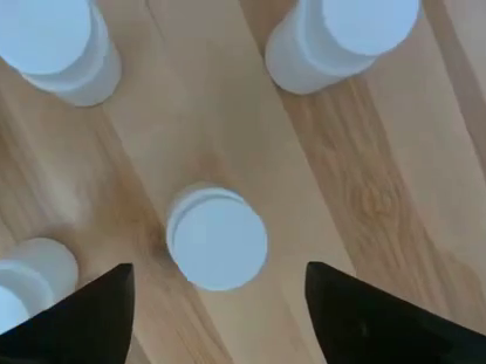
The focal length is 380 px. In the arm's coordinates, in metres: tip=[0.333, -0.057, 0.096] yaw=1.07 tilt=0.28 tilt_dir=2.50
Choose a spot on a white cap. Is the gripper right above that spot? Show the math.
White cap: pixel (216, 238)
Spot straight below the gripper: (214, 259)
Gap right in the image ≈ 0.000 m
Gap up in the image ≈ 0.008 m
Image right, in the arm's axes = (cos(yaw), sin(yaw)) = (cos(1.07), sin(1.07)) = (0.480, 0.877)
Image up, in the arm's axes = (-sin(yaw), cos(yaw)) = (-0.877, 0.480)
Move = gap right × image right + gap up × image up = 0.000 × (0.480, 0.877) + 0.008 × (-0.877, 0.480) = (-0.007, 0.004) m
Goal = tip + move = (0.333, -0.057) + (-0.007, 0.004) = (0.326, -0.053) m
Length of the move = √((-0.007)² + 0.004²) = 0.008 m
Lined up (within 0.02 m)? 0.008 < 0.02, so yes
